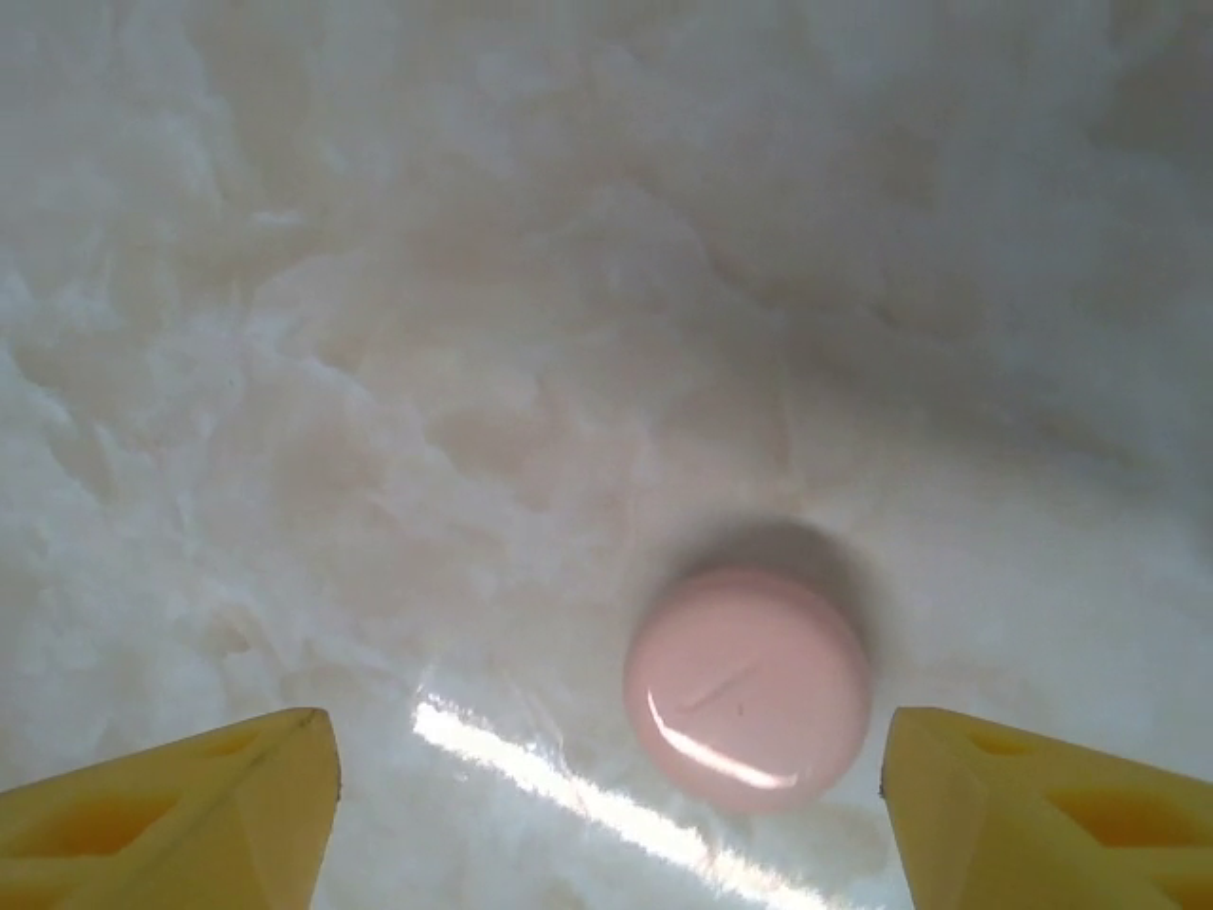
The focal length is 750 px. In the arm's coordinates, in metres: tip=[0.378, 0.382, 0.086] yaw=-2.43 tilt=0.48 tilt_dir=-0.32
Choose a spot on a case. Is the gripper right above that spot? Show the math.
Case: pixel (749, 687)
Spot straight below the gripper: (683, 629)
Error right in the image ~ 0.014 m
Error up in the image ~ -0.010 m
Image right, in the arm's axes = (cos(yaw), sin(yaw)) = (cos(-2.43), sin(-2.43)) = (-0.757, -0.653)
Image up, in the arm's axes = (-sin(yaw), cos(yaw)) = (0.653, -0.757)
Move = error right * image right + error up * image up = 0.014 * (-0.757, -0.653) + (-0.010) * (0.653, -0.757) = (-0.017, -0.002) m
Target = tip + move = (0.378, 0.382) + (-0.017, -0.002) = (0.361, 0.380) m
Distance to move = sqrt((-0.017)**2 + (-0.002)**2) = 0.017 m
Lined up (within 0.02 m)? 0.017 < 0.02, so yes
